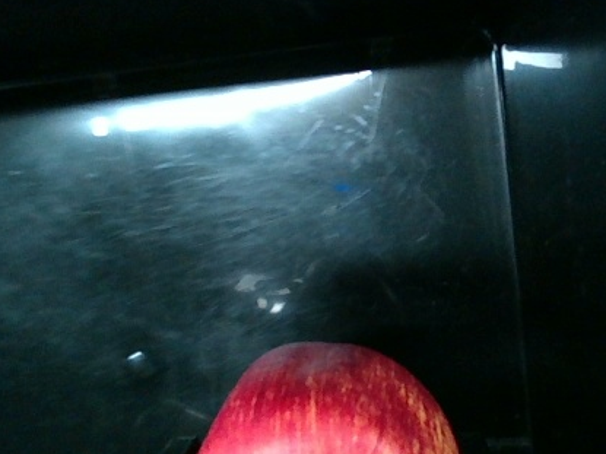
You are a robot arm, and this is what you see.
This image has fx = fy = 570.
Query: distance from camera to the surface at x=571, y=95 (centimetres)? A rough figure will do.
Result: Approximately 15cm
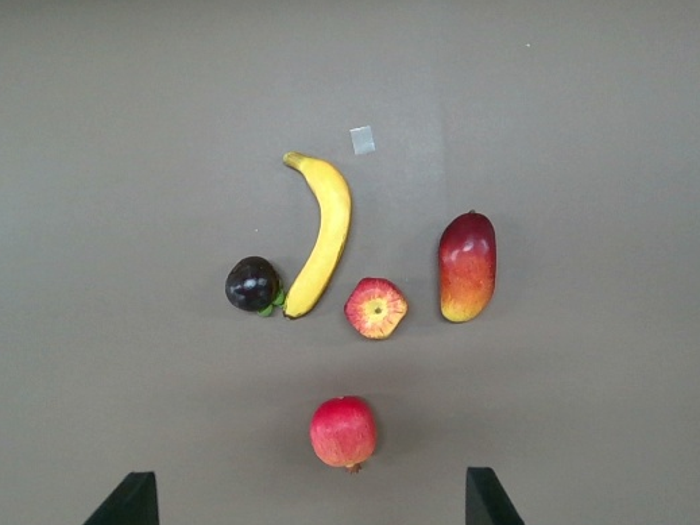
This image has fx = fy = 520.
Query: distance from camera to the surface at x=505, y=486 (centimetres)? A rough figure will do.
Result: Approximately 62cm
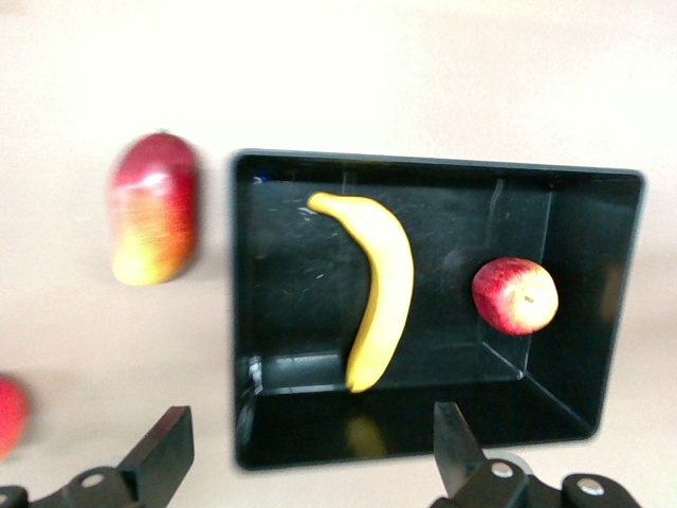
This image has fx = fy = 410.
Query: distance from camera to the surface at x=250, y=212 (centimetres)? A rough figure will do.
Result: Approximately 36cm
